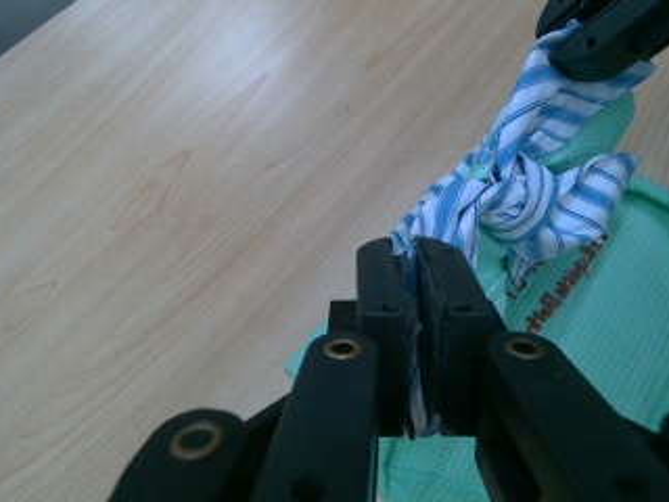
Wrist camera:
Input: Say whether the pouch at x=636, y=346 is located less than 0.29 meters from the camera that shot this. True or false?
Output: True
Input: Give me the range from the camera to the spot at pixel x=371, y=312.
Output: ~0.076 meters
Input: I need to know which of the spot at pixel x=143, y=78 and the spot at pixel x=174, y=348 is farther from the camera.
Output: The spot at pixel x=143, y=78
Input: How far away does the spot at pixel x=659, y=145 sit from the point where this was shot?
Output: ~0.224 meters
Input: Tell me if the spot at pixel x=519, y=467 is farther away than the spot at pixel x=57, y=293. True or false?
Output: False
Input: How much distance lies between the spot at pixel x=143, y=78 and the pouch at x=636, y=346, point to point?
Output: ~0.318 meters
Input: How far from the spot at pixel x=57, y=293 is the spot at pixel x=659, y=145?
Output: ~0.318 meters
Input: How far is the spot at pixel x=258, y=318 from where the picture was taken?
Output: ~0.215 meters
